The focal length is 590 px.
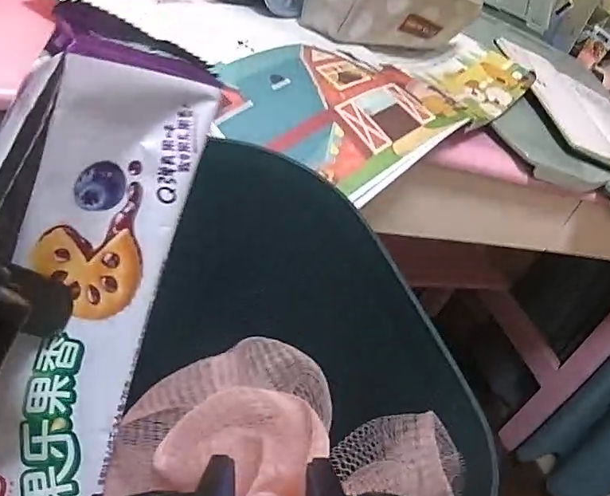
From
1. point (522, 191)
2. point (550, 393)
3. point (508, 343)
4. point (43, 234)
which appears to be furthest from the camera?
point (508, 343)

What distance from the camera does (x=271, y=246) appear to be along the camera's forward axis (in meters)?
0.320

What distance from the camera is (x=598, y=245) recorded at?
2.064 feet

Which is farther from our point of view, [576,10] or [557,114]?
[576,10]

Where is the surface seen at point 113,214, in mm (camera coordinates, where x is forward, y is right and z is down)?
(162, -54, -10)

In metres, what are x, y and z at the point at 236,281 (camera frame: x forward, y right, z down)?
(0.335, -0.039, 0.018)

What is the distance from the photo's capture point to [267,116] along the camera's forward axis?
332mm

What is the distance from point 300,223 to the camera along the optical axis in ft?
1.013

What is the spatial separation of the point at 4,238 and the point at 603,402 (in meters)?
1.232

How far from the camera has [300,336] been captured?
323mm

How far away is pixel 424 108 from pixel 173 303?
0.204m

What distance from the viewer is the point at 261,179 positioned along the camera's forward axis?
302 millimetres

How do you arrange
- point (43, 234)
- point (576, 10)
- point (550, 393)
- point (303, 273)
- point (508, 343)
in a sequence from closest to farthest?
1. point (43, 234)
2. point (303, 273)
3. point (576, 10)
4. point (550, 393)
5. point (508, 343)

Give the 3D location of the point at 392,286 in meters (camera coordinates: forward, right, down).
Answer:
(0.266, 0.040, 0.017)

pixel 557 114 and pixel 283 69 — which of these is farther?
pixel 557 114

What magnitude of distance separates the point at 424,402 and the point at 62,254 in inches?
6.34

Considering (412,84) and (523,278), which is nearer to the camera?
(412,84)

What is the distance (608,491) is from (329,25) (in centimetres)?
112.0

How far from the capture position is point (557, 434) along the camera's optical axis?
117.4cm

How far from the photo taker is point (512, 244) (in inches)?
22.23

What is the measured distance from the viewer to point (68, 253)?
0.158 meters

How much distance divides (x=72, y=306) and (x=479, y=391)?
4.381 feet

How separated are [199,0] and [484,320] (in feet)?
3.920
